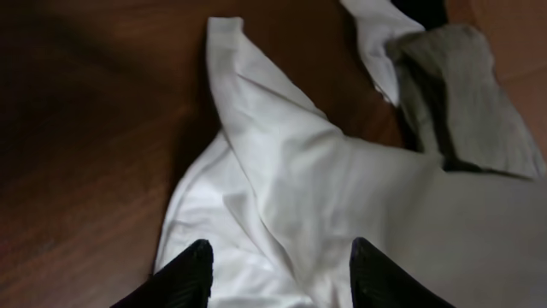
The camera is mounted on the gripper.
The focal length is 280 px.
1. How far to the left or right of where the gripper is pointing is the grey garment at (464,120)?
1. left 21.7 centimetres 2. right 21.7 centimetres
2
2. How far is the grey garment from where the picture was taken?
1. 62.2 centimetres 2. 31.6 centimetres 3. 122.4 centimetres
2
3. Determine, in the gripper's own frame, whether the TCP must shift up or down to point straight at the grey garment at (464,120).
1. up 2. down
2
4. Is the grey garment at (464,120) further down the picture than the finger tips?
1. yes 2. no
2
